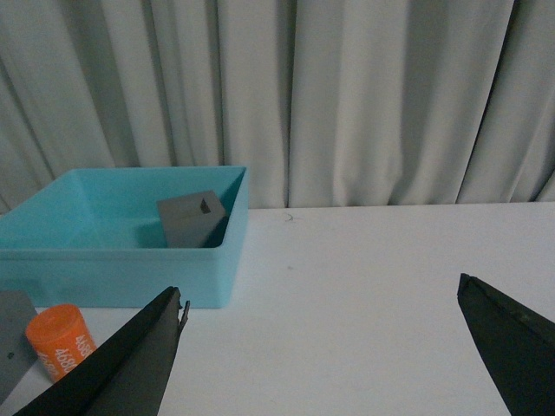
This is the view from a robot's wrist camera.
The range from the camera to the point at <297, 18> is 19.0 inches.
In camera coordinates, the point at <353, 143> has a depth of 23.8 inches.
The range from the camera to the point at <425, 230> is 23.4 inches.
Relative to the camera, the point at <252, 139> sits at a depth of 23.2 inches.
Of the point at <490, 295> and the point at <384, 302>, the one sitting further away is the point at <384, 302>.
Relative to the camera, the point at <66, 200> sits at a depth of 23.0 inches.
